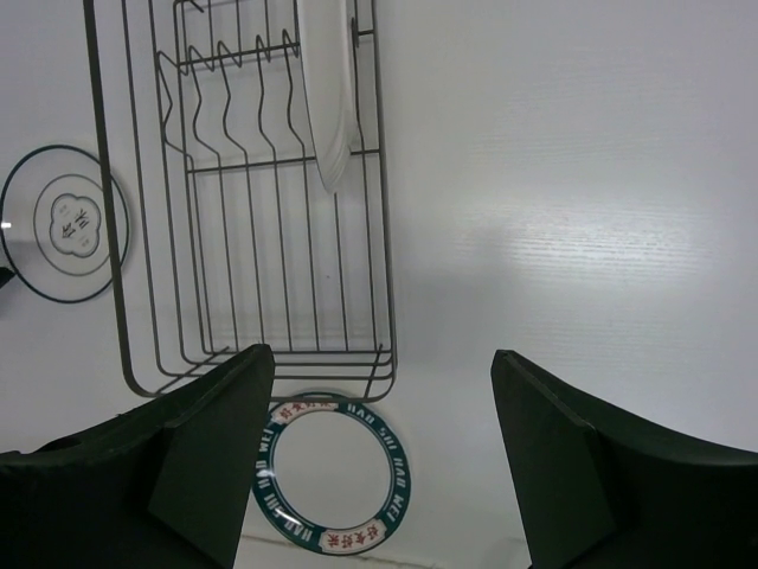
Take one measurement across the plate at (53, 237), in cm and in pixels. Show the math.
True size ≈ 18.2 cm
Opposite edges: (44, 147), (60, 301)
Size in pixels = sqrt((60 - 44)^2 + (301 - 147)^2) = 155 px
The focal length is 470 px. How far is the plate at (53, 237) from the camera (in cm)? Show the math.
Distance = focal length * true size / size in pixels = 470 * 18.2 / 155 = 55.2 cm
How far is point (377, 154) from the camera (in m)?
0.46
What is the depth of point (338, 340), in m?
0.48
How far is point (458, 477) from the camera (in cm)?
47.3
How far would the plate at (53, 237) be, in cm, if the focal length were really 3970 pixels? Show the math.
Distance = focal length * true size / size in pixels = 3970 * 18.2 / 155 = 466.2 cm
